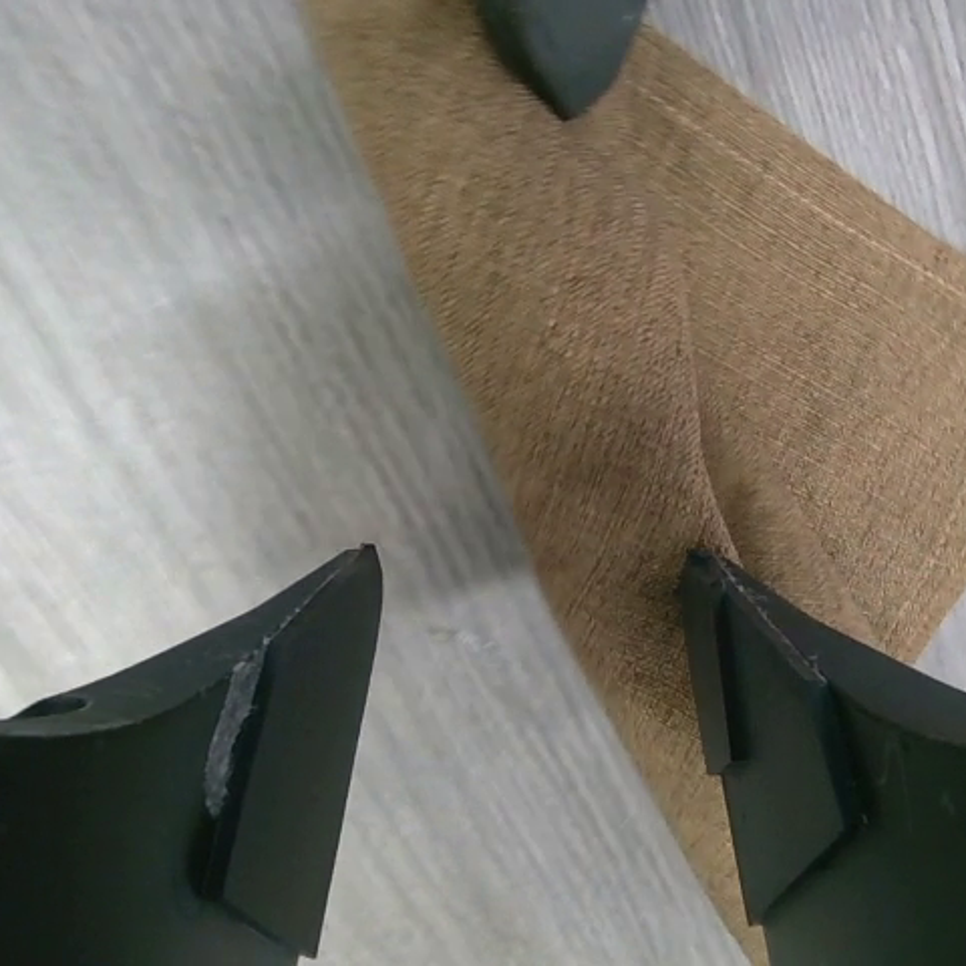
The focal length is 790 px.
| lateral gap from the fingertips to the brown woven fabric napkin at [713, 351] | 4.0 cm right |
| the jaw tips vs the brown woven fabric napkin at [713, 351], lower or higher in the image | lower |
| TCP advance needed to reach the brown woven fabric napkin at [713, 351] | 5.7 cm |
